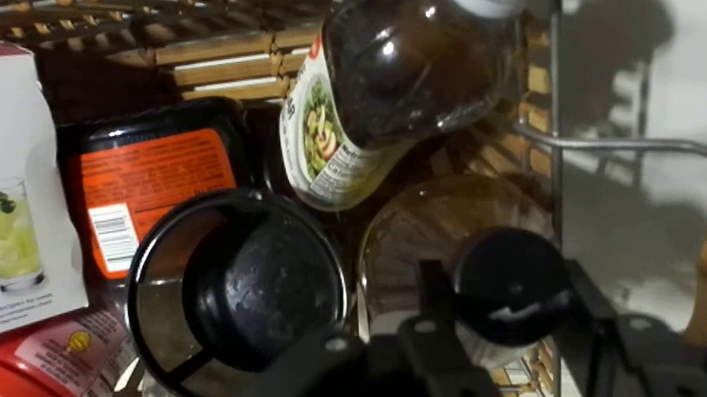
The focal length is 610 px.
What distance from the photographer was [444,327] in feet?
0.41

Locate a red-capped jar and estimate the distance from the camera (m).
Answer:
(48, 378), 0.297 m

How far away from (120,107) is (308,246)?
15.5cm

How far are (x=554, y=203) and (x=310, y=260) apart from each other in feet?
0.32

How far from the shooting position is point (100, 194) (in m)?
0.28

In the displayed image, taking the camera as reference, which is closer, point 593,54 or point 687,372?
point 687,372

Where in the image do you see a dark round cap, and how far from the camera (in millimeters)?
(516, 286), 150 millimeters

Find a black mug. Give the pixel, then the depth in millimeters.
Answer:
(238,295), 256 millimeters

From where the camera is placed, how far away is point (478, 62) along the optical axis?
175 mm

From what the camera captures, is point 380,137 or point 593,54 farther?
point 593,54

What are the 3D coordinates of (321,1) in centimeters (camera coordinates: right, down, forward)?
(-1.4, -8.7, 27.3)

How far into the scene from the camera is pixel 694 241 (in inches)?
13.50

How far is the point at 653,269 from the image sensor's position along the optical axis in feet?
1.18

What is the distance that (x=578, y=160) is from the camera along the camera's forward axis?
1.070 ft

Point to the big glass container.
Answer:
[420, 232]

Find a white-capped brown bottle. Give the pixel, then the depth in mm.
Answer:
[420, 47], 173 mm

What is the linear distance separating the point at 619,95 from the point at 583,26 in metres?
0.04

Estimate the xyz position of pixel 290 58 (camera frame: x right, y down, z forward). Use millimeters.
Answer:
(-30, -67, 297)

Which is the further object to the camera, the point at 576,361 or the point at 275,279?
the point at 275,279

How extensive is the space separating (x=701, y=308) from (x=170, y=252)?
204 millimetres

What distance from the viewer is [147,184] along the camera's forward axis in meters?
0.27

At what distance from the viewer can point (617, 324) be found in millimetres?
123
